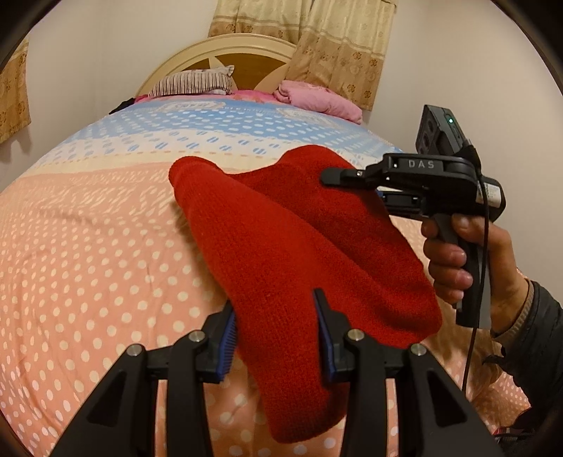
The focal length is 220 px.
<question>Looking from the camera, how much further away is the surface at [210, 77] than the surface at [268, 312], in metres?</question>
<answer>1.041</answer>
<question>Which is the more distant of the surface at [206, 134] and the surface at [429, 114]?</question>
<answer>surface at [206, 134]</answer>
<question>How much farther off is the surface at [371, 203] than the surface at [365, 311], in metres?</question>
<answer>0.031</answer>
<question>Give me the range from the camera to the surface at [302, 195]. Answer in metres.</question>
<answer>0.195</answer>
